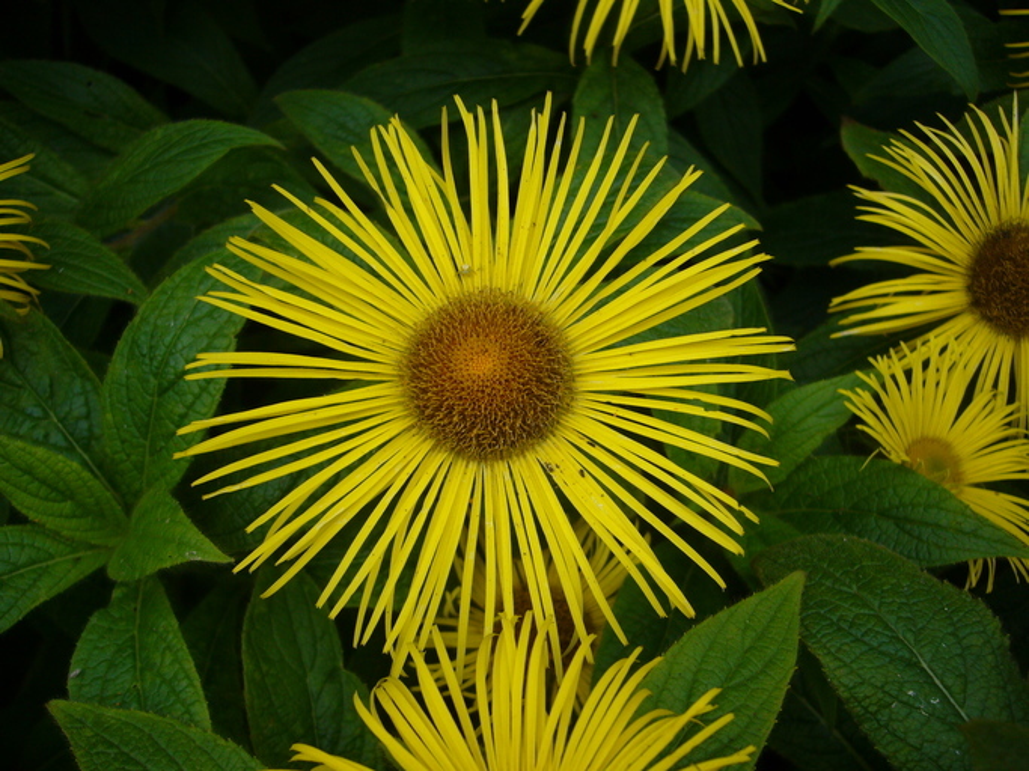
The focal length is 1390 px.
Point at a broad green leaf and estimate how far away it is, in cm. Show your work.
Location: (160, 377)
Edge pixels: (127, 500), (208, 256)
Size in pixels = √((208 − 127)² + (500 − 256)²) = 257 px
True size ≈ 3.6 cm
Distance from the camera = focal length × true size / size in pixels = 1390 × 3.6 / 257 = 19.5 cm
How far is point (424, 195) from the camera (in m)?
0.20
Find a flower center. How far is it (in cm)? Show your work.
Location: (488, 375)
Edge pixels: (415, 335), (561, 414)
Size in pixels = √((561 − 415)² + (414 − 335)²) = 166 px
True size ≈ 2.5 cm
Distance from the camera = focal length × true size / size in pixels = 1390 × 2.5 / 166 = 20.9 cm
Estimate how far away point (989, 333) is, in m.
0.23
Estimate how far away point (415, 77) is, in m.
0.24
